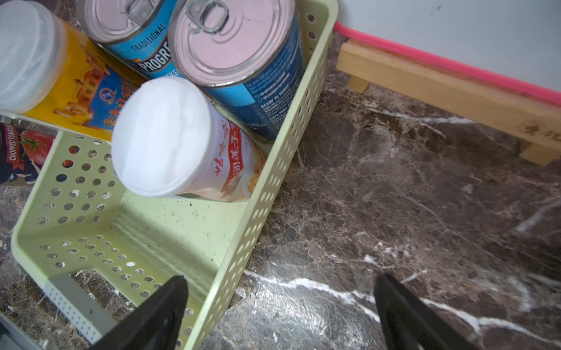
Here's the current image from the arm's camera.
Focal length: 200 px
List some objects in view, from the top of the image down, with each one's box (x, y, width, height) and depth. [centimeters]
- green plastic basket: [12, 0, 326, 349], 22.4 cm
- blue soup can: [169, 0, 135, 141], 11.7 cm
- blue soup can: [77, 0, 104, 78], 14.1 cm
- wooden stand: [337, 39, 224, 125], 13.4 cm
- white lidded can: [112, 77, 153, 125], 10.2 cm

